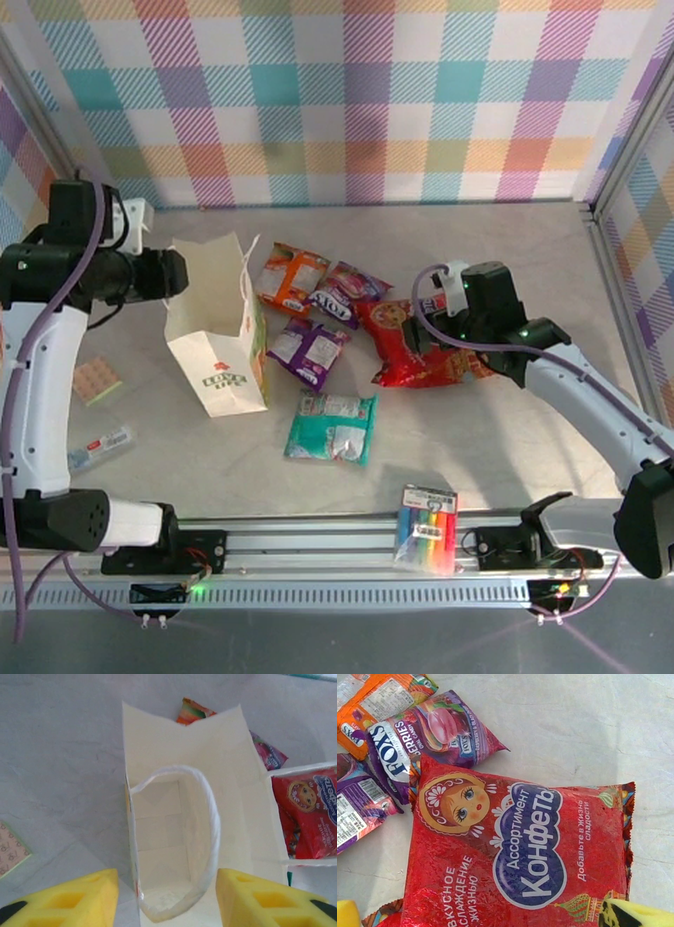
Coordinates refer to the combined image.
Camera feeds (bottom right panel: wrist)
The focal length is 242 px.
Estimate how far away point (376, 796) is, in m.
0.280
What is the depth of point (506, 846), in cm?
20.7
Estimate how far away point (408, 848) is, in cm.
28.2
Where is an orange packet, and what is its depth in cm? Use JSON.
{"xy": [368, 701], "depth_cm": 32.7}
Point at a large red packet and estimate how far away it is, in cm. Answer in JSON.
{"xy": [514, 876], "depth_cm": 19.8}
